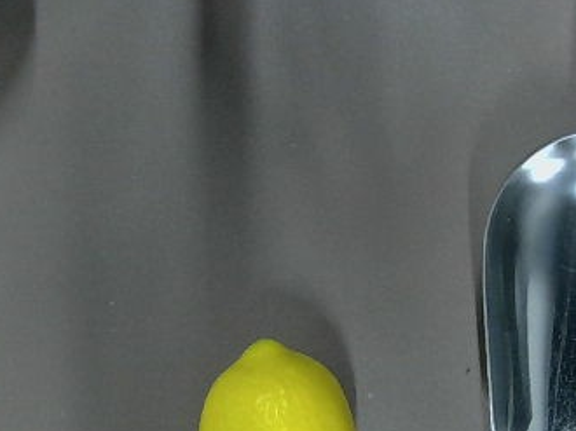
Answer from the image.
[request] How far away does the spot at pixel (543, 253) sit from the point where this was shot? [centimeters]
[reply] 33.2 centimeters
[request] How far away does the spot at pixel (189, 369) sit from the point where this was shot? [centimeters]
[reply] 37.2 centimeters
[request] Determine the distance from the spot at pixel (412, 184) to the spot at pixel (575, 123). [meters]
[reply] 0.080 meters
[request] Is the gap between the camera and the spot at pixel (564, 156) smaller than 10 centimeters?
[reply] No
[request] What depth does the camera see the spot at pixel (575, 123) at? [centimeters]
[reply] 36.3 centimeters
